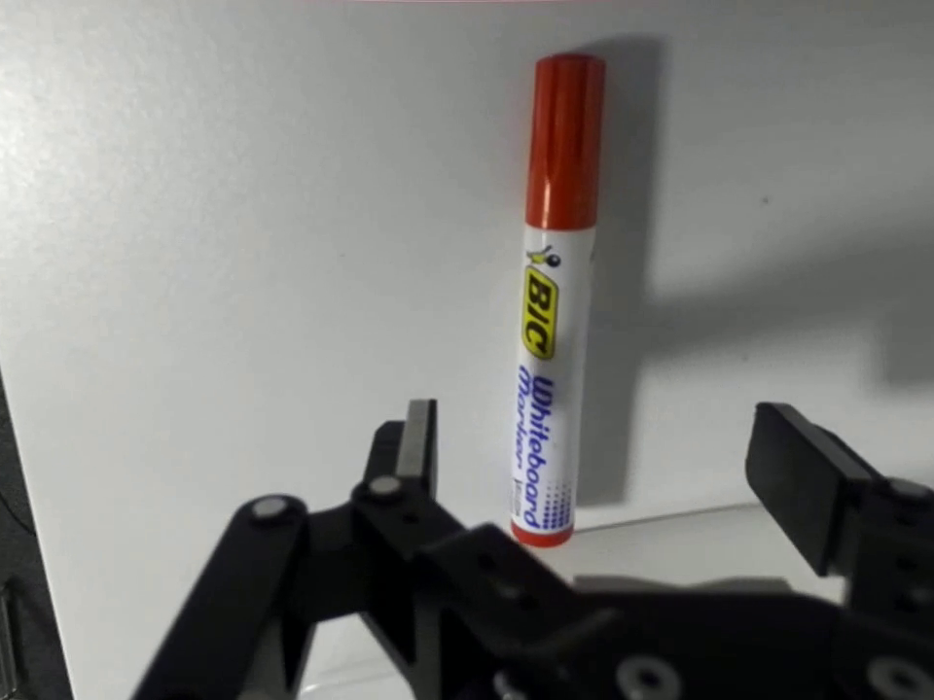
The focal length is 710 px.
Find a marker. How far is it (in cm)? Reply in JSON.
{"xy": [556, 263], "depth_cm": 17.6}
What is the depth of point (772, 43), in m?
0.159
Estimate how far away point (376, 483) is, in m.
0.120
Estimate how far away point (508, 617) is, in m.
0.087
